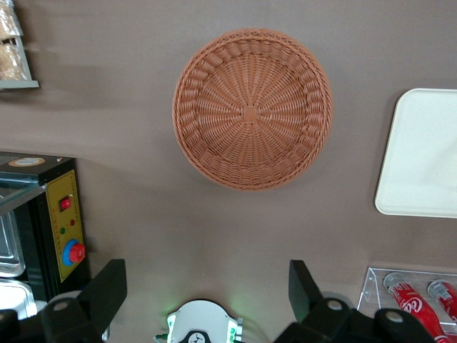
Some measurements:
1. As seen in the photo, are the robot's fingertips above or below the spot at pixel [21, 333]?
Above.
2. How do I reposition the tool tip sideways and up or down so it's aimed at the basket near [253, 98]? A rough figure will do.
6 cm right, 14 cm up.
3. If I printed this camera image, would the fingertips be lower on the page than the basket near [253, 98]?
Yes.
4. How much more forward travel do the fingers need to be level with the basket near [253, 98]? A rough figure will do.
About 40 cm.
